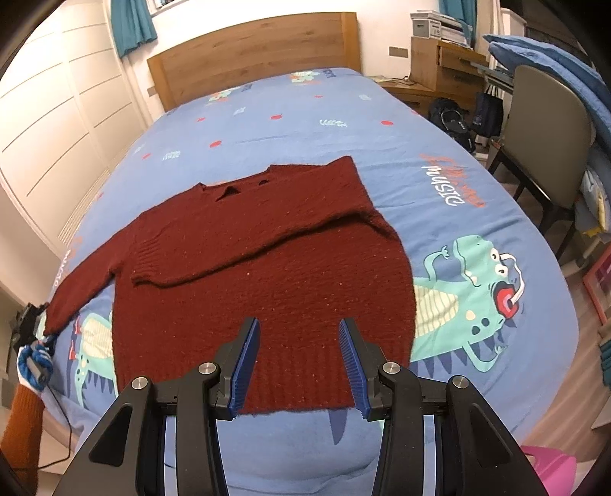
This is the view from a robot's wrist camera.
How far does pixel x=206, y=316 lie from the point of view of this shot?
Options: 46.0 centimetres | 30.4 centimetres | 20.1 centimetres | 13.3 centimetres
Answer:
30.4 centimetres
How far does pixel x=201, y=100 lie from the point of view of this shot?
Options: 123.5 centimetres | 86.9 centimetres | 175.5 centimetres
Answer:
123.5 centimetres
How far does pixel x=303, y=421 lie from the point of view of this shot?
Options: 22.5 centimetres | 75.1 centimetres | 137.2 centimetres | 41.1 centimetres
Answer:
22.5 centimetres
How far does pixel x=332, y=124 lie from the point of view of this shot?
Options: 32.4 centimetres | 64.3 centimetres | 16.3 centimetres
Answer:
64.3 centimetres
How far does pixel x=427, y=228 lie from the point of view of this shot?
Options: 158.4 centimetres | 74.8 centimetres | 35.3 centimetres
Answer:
35.3 centimetres
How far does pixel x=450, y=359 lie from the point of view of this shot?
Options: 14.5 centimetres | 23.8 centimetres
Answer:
23.8 centimetres
